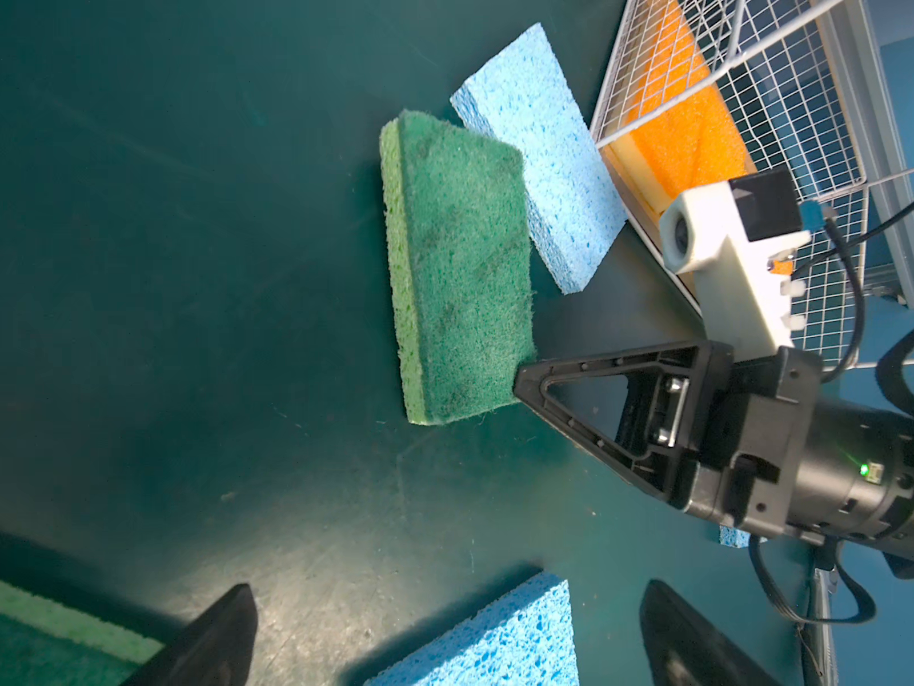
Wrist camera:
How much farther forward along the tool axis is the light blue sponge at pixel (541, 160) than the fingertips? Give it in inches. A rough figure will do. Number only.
6
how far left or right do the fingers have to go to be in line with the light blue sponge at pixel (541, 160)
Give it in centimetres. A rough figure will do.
right: 5
